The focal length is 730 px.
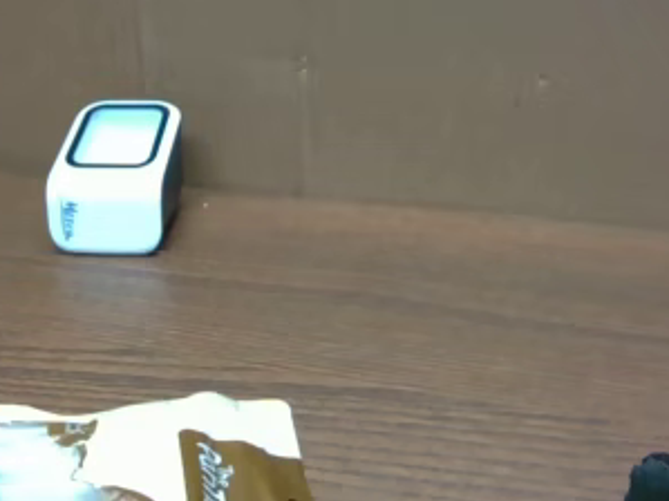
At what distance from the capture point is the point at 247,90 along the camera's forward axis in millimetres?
625

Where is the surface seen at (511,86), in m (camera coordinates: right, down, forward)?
(0.138, -0.130, 0.578)

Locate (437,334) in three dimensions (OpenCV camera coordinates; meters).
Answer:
(0.063, 0.052, 0.462)

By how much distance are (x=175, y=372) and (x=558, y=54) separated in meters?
0.370

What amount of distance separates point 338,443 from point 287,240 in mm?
232

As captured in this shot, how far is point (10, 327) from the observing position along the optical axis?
45.8cm

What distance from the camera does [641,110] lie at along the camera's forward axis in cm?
56.6

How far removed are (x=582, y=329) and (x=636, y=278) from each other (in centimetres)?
8.8

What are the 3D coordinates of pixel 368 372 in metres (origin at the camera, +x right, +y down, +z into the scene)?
(0.019, 0.070, 0.425)

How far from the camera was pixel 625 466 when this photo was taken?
363 mm

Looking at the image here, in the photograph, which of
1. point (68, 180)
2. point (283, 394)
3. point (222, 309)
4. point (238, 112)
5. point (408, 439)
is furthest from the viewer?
point (238, 112)

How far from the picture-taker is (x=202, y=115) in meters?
0.645

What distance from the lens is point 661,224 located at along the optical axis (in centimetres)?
60.1

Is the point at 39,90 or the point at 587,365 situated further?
the point at 39,90

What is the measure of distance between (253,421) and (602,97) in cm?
37.3

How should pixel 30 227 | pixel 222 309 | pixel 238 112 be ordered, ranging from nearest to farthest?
pixel 222 309 < pixel 30 227 < pixel 238 112

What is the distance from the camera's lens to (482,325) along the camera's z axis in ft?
1.545

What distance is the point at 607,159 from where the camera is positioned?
0.587 m

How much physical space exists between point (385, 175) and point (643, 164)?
203 mm

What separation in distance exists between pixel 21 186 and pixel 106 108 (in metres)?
0.148

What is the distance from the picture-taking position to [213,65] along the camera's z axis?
0.622m

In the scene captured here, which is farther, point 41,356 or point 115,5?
point 115,5
